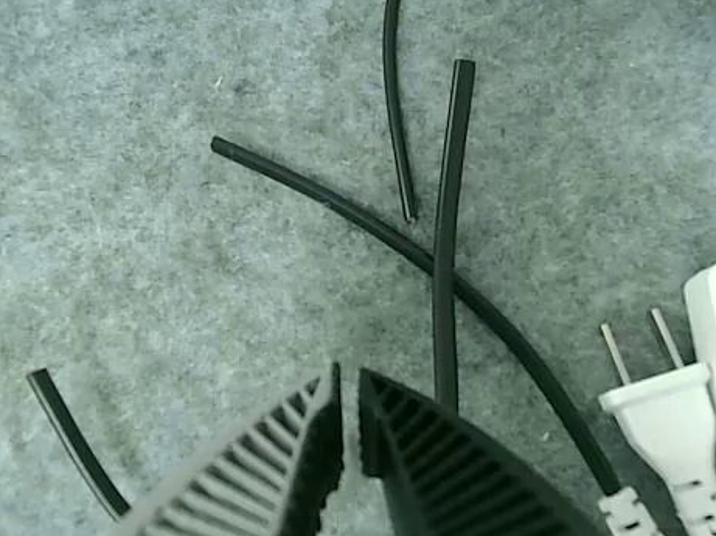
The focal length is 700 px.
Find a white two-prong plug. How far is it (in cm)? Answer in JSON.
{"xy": [665, 415], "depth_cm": 14.5}
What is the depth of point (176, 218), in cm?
16.6
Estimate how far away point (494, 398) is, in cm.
15.6
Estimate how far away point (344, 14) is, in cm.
17.1
